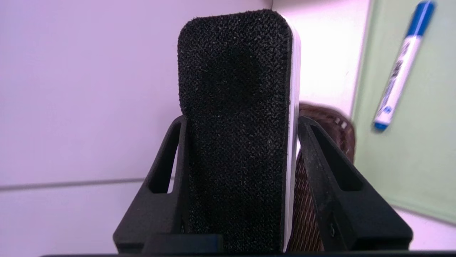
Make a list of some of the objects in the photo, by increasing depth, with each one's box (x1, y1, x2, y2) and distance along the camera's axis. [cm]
blue and white marker: [374, 1, 435, 131]; 24.7 cm
light green tray: [353, 0, 456, 223]; 25.1 cm

